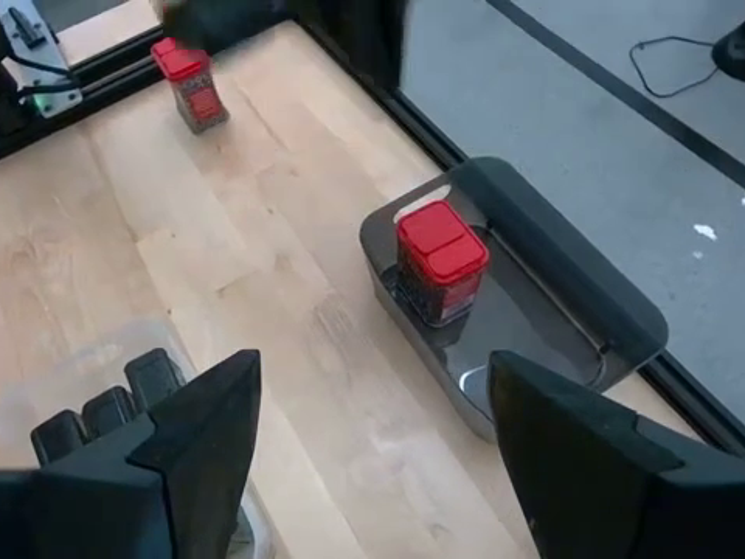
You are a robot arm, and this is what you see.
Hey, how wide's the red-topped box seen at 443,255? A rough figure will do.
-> 3 in
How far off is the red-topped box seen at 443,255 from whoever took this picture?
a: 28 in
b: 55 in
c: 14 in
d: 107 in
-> c: 14 in
